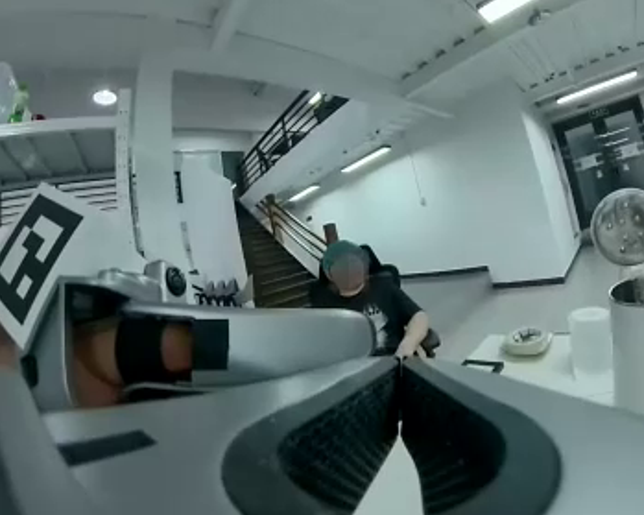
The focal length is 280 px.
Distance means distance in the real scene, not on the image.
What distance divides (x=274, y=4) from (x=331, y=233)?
316.1 cm

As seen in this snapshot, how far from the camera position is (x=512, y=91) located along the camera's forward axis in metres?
2.605

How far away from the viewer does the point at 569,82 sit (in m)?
2.355

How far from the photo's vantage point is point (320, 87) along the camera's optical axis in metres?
2.290

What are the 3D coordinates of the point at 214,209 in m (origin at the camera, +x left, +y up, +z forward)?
(1.351, 0.572, 3.558)

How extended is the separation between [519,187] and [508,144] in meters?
0.588

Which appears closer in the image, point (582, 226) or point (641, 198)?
point (641, 198)

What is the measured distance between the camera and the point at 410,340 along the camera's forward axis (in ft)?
3.652

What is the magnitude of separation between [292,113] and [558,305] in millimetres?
5293

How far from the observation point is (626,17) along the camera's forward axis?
1.080m

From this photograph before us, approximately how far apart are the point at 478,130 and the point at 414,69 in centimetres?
138.2

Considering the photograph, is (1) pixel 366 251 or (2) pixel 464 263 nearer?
(1) pixel 366 251

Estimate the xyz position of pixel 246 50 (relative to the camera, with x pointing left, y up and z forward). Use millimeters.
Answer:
(649, 1483, 1814)

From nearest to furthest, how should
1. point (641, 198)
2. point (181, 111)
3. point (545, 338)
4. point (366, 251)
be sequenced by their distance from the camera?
point (641, 198)
point (545, 338)
point (366, 251)
point (181, 111)

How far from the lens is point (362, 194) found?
17.201 ft

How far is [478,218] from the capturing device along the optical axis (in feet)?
11.258

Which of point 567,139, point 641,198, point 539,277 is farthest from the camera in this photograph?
point 567,139

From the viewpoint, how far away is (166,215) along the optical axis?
1508 mm

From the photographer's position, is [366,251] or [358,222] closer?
[366,251]

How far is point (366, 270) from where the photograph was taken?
139.9 centimetres

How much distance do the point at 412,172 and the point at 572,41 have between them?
9.734 ft

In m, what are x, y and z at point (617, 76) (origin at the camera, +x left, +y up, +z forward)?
(-3.370, 2.170, 1.677)

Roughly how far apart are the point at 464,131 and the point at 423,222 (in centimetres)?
157.9
